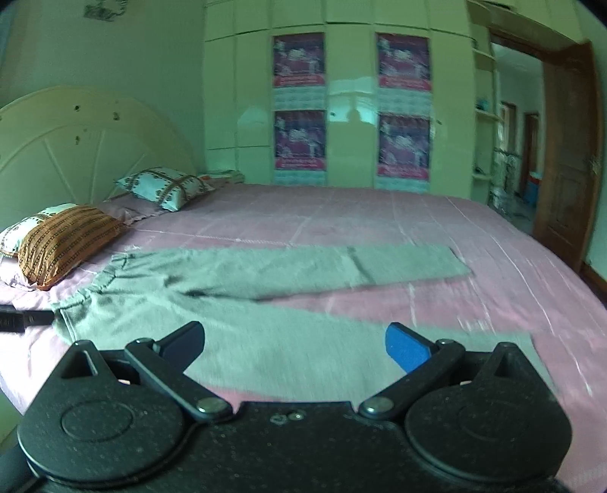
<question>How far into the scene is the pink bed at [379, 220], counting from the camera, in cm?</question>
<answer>96.7 cm</answer>
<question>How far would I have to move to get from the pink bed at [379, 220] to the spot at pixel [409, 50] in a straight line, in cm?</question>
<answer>155.3 cm</answer>
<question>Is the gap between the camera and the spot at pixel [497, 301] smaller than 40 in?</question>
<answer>yes</answer>
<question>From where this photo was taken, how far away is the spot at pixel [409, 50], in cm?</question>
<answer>150.8 cm</answer>
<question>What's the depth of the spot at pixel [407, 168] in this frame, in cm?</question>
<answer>190.4 cm</answer>
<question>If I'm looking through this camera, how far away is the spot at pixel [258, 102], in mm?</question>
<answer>1932 mm</answer>
